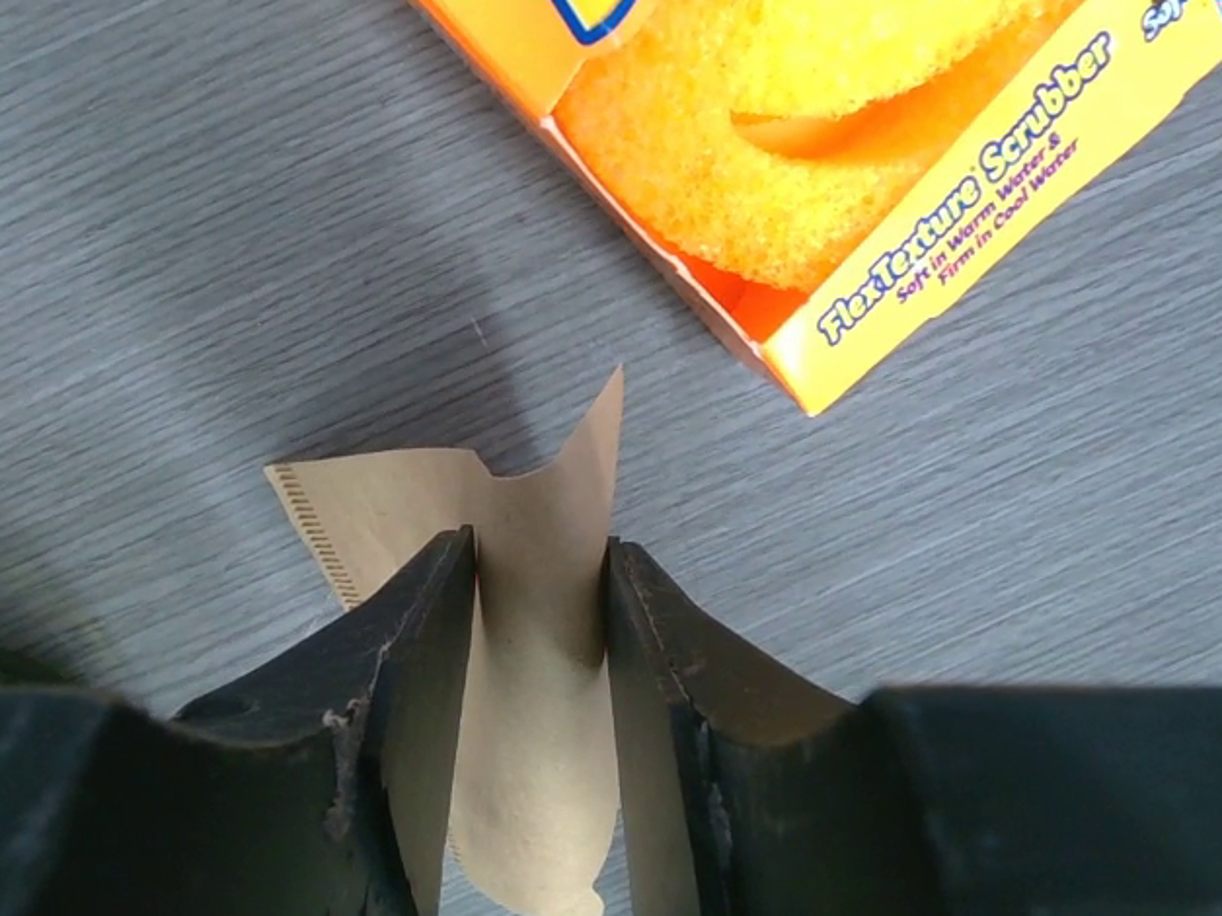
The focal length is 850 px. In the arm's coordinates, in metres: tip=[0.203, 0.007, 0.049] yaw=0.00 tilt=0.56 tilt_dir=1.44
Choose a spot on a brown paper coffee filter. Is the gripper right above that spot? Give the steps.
Brown paper coffee filter: at (548, 488)
Spot straight below the gripper: (532, 551)
Error right in the image ≈ 0.003 m
Error up in the image ≈ 0.012 m
Image right, in the arm's axes = (cos(yaw), sin(yaw)) = (cos(0.00), sin(0.00)) = (1.000, 0.000)
Image up, in the arm's axes = (-sin(yaw), cos(yaw)) = (0.000, 1.000)
Move = error right × image right + error up × image up = 0.003 × (1.000, 0.000) + 0.012 × (0.000, 1.000) = (0.003, 0.012) m
Target = tip + move = (0.203, 0.007) + (0.003, 0.012) = (0.206, 0.019) m
Distance to move = √(0.003² + 0.012²) = 0.012 m
Lined up (within 0.02 m)? 0.012 < 0.02, so yes
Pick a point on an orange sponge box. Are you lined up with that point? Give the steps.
Orange sponge box: at (831, 125)
Spot straight below the gripper: (532, 551)
Error right in the image ≈ 0.047 m
Error up in the image ≈ 0.071 m
Image right, in the arm's axes = (cos(yaw), sin(yaw)) = (cos(0.00), sin(0.00)) = (1.000, 0.000)
Image up, in the arm's axes = (-sin(yaw), cos(yaw)) = (0.000, 1.000)
Move = error right × image right + error up × image up = 0.047 × (1.000, 0.000) + 0.071 × (0.000, 1.000) = (0.047, 0.071) m
Target = tip + move = (0.203, 0.007) + (0.047, 0.071) = (0.250, 0.078) m
Distance to move = √(0.047² + 0.071²) = 0.085 m
Lined up (within 0.02 m)? 0.085 ≥ 0.02, so no
